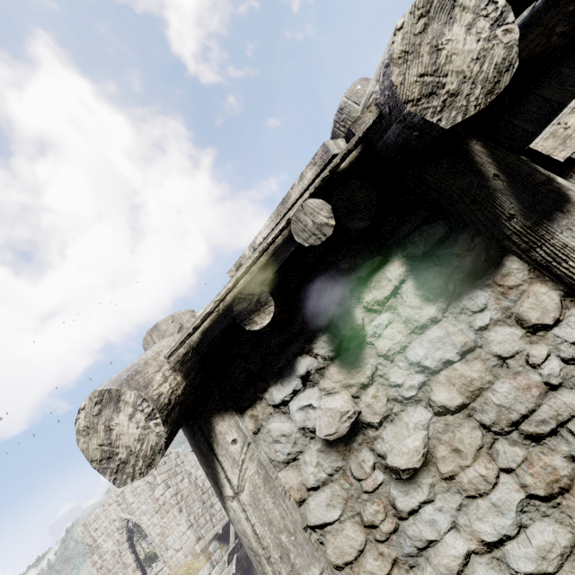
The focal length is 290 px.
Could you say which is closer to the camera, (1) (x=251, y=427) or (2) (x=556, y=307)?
(2) (x=556, y=307)

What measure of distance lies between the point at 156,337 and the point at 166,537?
17852mm

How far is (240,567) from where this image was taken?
14242mm

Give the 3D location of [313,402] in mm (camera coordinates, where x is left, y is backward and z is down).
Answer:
(-180, -2018, 810)

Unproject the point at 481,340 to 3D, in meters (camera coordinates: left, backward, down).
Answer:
(-1.15, -1.71, 0.31)

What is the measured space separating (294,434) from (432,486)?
88 cm

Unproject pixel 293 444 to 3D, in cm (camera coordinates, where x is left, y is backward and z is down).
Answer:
(-4, -201, 110)

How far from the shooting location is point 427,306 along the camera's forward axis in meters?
1.86

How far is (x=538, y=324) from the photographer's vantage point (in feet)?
5.31

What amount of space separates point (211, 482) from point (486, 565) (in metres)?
1.68

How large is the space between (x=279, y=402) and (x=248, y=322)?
0.67 meters

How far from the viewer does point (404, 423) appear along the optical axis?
1.79m

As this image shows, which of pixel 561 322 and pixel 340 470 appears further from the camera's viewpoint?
pixel 340 470

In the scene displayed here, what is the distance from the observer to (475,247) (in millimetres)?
1807

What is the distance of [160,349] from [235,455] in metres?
0.94

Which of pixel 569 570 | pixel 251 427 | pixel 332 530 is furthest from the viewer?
pixel 251 427

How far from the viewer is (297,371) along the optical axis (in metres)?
2.10

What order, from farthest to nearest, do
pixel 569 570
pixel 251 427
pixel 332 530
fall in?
1. pixel 251 427
2. pixel 332 530
3. pixel 569 570

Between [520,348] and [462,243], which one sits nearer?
[520,348]

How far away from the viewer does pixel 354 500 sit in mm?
1798

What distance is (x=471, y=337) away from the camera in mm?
1736

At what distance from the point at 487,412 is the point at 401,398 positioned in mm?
458

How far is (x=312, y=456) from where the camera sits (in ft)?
6.40
